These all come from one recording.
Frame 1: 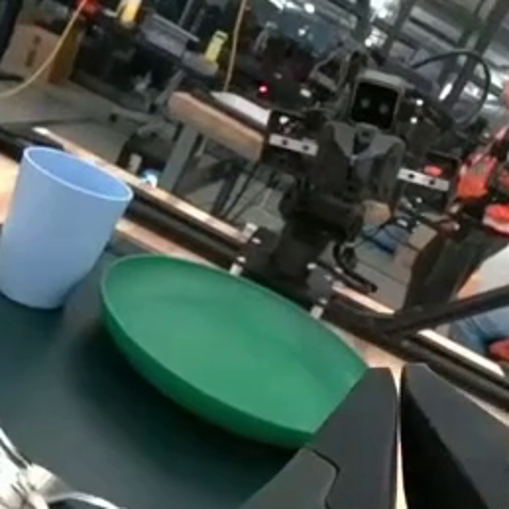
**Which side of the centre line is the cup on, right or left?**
Left

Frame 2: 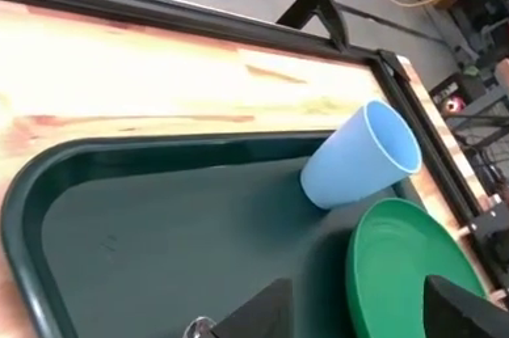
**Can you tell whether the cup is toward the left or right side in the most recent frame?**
Right

